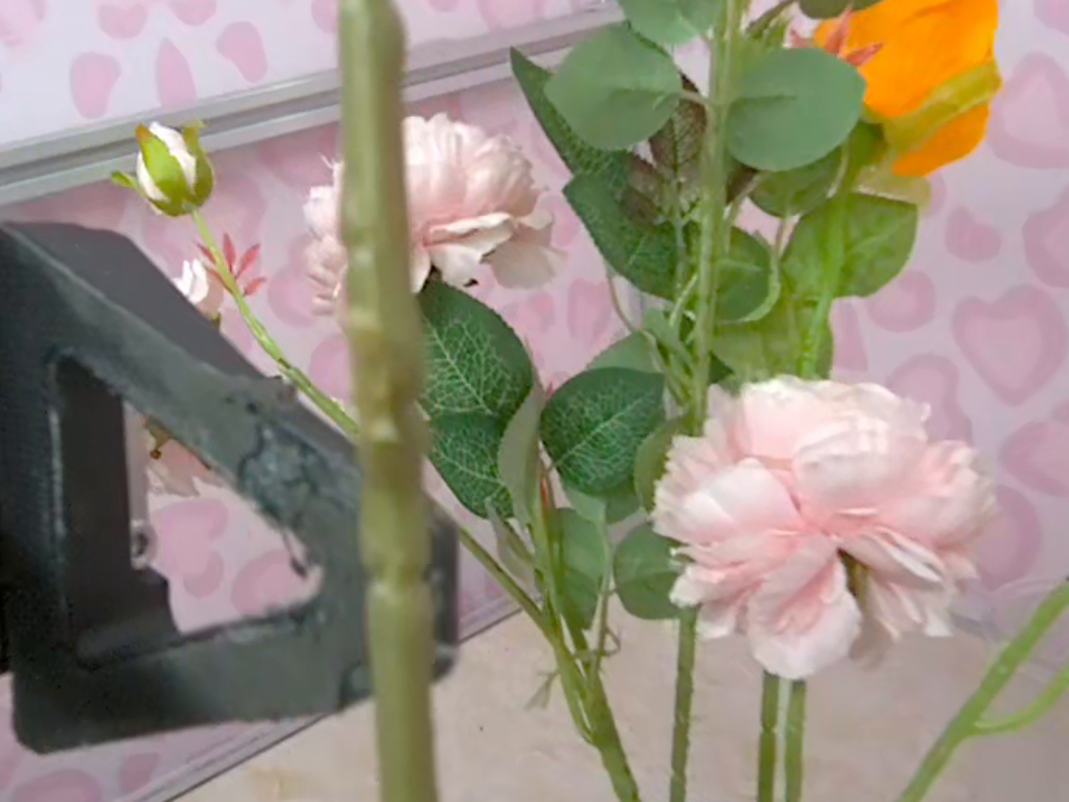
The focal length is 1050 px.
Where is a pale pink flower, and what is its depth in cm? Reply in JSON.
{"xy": [819, 515], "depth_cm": 24.1}
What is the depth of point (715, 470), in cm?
25.4
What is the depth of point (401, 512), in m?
0.07
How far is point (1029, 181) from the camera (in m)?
0.63
